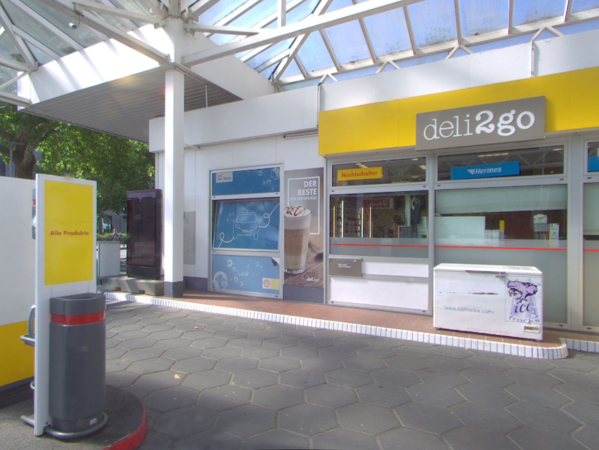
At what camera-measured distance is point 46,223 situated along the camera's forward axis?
2.55 m

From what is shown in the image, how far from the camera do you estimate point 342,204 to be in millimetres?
8475

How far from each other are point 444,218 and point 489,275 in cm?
143

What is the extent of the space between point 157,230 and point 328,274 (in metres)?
4.20

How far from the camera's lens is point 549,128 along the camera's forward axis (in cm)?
536

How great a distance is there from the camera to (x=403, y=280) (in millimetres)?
6578

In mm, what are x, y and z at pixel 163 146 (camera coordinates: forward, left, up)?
(9257, 3449, 1886)

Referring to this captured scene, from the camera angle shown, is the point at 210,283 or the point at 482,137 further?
the point at 210,283

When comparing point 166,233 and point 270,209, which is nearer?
point 270,209

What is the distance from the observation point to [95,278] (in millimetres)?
2773

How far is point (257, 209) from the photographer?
8203mm

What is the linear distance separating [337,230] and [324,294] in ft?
4.71

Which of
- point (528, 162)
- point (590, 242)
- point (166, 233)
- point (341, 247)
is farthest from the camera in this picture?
point (166, 233)

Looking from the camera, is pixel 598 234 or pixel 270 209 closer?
pixel 598 234

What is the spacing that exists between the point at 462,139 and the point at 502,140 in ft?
1.86

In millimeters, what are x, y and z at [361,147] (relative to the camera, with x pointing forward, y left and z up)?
(6673, -1118, 1330)

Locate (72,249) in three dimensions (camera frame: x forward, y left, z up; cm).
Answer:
(271, 169, -18)

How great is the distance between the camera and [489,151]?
601cm

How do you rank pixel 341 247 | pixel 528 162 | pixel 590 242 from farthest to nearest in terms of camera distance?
pixel 528 162 > pixel 341 247 > pixel 590 242

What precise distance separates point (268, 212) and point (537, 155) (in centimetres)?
527

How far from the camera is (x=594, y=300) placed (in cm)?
535

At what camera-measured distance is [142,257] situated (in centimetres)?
879

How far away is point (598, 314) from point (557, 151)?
285 cm
